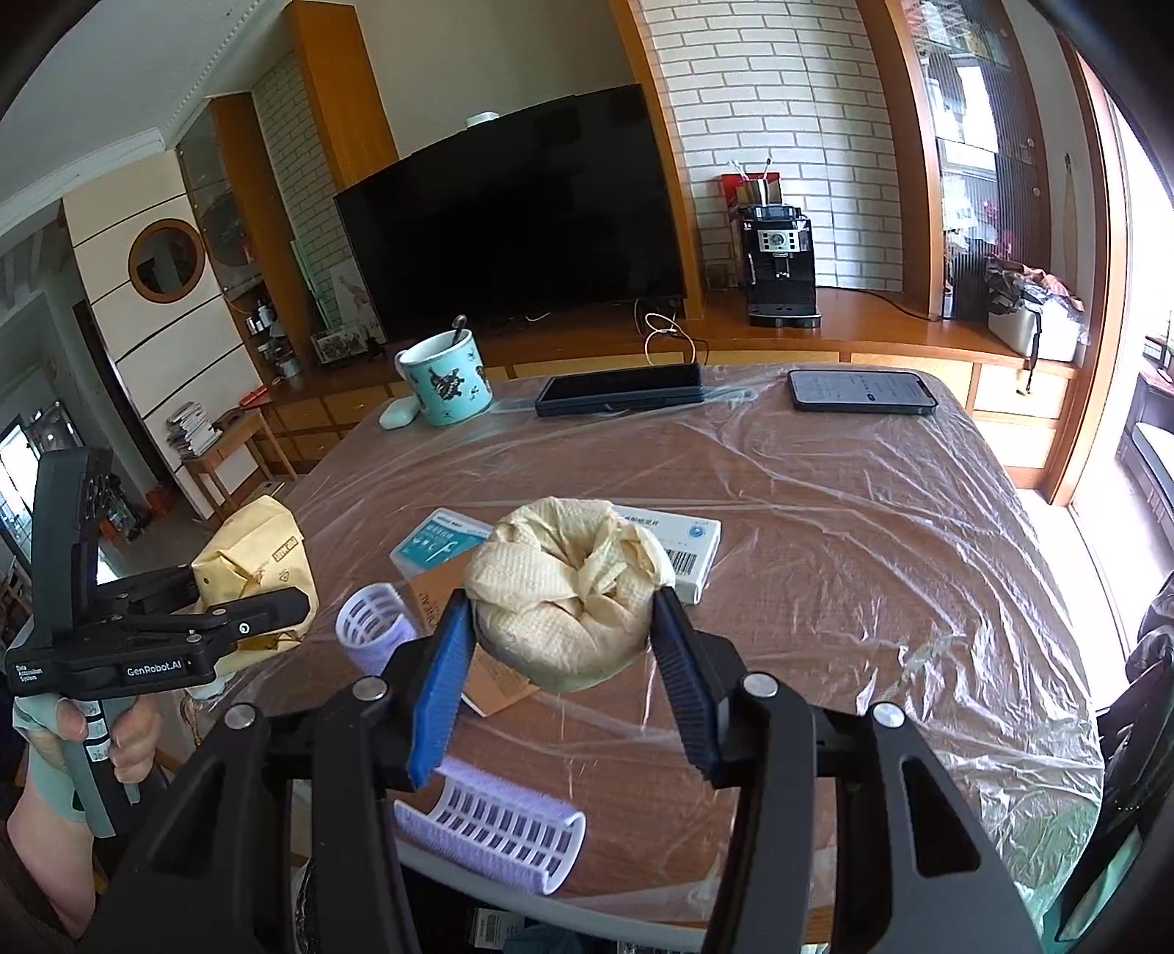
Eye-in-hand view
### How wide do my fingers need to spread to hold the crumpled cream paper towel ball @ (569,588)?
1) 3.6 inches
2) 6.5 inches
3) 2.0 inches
3

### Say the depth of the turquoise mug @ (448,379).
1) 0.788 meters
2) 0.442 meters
2

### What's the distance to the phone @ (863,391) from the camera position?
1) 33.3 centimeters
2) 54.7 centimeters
1

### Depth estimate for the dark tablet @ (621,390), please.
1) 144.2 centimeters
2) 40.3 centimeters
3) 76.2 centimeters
2

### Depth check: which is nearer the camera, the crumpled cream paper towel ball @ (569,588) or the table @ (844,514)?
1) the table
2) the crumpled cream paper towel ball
2

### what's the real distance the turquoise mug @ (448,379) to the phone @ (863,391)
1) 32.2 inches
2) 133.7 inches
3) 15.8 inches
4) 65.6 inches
3

